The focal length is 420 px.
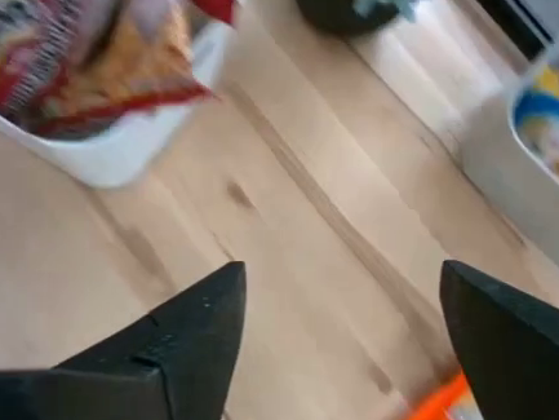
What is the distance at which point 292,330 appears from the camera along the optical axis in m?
0.252

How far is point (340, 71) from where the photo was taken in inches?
12.14

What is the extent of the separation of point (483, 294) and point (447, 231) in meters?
0.219

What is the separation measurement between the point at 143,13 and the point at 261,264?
0.146 m

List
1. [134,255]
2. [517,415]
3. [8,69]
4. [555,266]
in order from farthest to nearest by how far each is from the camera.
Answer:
[555,266] > [134,255] > [8,69] > [517,415]

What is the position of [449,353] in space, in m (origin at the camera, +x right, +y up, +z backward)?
(0.112, -0.094, -0.265)

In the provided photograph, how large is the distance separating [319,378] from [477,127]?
19.9 centimetres

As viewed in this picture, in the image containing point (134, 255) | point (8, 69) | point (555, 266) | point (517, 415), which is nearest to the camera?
point (517, 415)

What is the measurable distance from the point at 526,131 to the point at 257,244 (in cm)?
19.9

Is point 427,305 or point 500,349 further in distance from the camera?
point 427,305

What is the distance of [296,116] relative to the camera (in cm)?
29.1

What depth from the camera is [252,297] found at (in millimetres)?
253

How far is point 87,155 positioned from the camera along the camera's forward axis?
0.654 ft

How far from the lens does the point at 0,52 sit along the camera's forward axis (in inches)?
8.26

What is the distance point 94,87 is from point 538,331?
197mm

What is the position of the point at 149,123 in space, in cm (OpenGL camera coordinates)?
(-6.5, 4.3, -21.8)

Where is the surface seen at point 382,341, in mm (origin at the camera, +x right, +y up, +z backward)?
(66, -83, -260)

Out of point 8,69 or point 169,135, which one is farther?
point 169,135

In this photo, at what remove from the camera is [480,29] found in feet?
1.137

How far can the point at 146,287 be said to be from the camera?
24.5 cm

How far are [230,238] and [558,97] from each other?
24.8 cm

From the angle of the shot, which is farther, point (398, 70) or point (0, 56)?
point (398, 70)

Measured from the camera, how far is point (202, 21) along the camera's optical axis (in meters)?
0.192
